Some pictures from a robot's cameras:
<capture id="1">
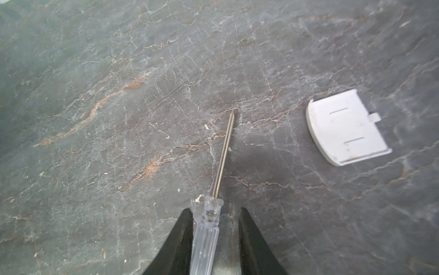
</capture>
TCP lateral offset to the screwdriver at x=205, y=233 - 0.6 cm to the left
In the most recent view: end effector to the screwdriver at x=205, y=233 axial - 1.2 cm
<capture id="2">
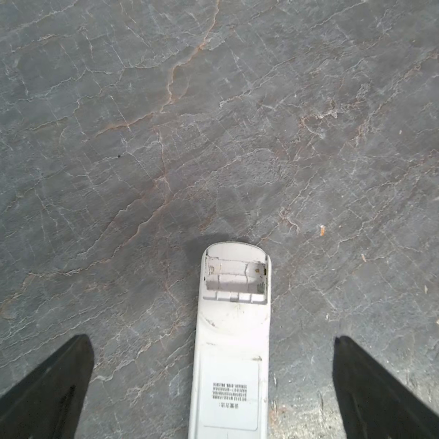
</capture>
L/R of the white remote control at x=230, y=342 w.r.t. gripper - Right
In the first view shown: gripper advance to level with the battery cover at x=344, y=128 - 4.1 cm
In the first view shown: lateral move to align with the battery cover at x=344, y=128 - 9.8 cm to the right
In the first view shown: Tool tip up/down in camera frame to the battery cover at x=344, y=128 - Up
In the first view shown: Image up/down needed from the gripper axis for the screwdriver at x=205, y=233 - Down
